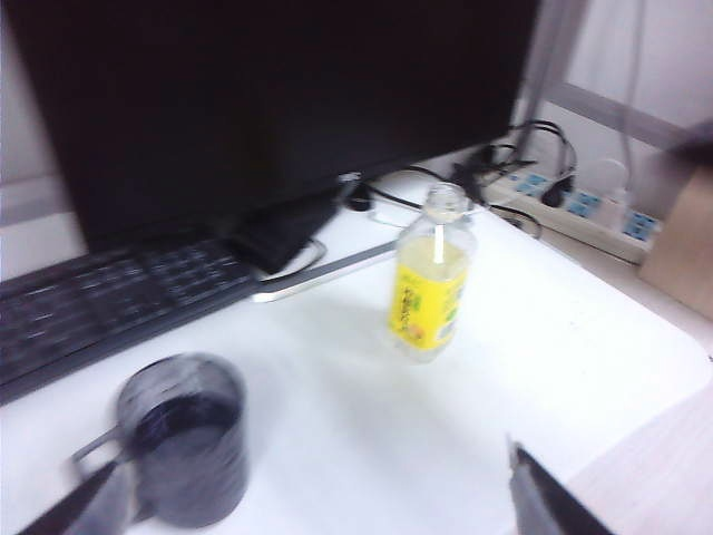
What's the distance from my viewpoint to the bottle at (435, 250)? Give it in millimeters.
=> 404 mm
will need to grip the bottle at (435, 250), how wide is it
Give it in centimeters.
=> 5.7 cm
